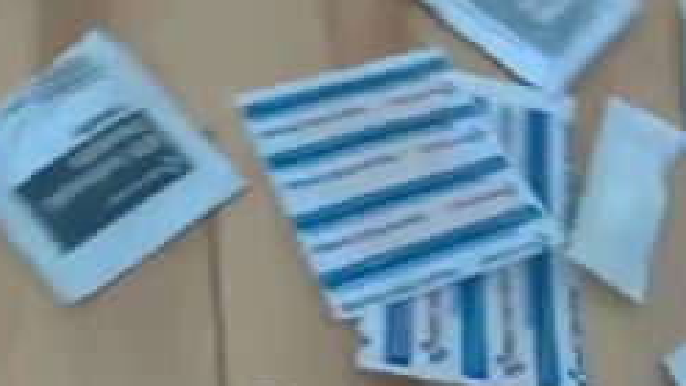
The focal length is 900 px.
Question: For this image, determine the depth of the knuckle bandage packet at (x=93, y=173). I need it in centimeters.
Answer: 20.4 centimeters or so.

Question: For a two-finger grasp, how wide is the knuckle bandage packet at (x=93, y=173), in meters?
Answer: About 0.051 meters, judging by the image.

